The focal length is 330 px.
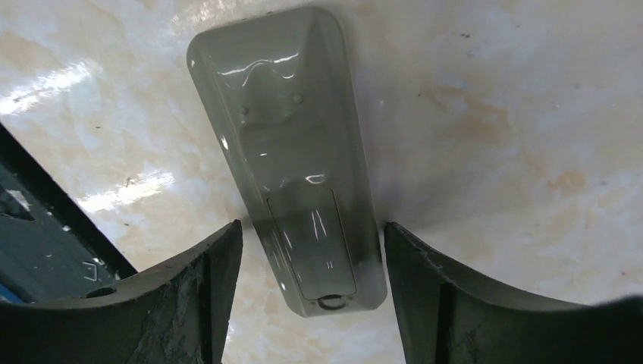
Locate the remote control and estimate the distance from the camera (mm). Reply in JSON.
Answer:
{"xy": [291, 152], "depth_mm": 108}

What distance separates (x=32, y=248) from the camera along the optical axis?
0.528 ft

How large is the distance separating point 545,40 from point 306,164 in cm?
8.9

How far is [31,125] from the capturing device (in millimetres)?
129

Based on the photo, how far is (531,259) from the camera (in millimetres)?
158

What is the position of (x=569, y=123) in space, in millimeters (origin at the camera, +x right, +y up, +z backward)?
(93, 23, -121)

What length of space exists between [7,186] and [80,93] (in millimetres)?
63

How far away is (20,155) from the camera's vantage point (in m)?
0.137

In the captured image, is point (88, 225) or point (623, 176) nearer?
point (623, 176)

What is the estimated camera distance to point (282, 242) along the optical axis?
5.09 inches

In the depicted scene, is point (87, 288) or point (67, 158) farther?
point (87, 288)

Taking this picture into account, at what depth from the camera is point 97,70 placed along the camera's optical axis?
11.7cm

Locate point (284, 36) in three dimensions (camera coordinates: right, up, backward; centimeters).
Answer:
(-1.1, 4.2, -9.3)

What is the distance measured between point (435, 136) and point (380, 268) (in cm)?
6.3

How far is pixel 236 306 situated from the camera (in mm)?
184

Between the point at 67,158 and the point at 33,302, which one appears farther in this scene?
the point at 33,302

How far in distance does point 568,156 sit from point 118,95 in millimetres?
175

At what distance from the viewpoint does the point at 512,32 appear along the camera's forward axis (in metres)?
0.106
